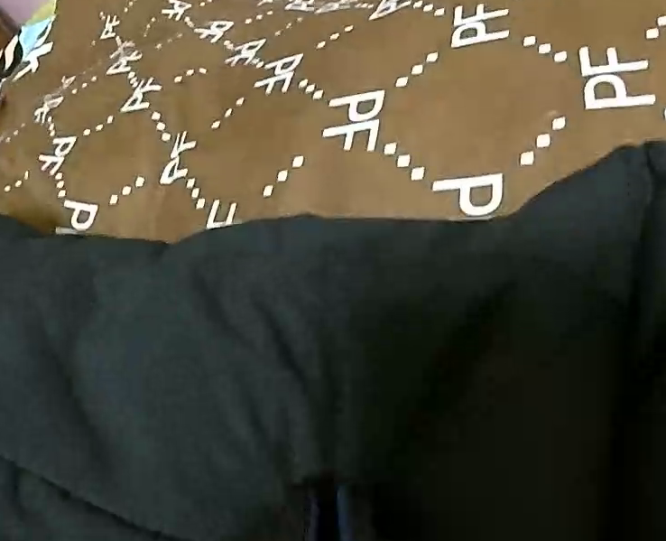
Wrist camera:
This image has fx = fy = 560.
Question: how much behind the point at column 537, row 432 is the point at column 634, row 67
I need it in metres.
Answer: 0.066 meters

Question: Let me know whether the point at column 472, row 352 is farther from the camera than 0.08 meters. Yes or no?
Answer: yes

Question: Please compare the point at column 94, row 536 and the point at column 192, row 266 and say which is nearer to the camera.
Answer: the point at column 94, row 536

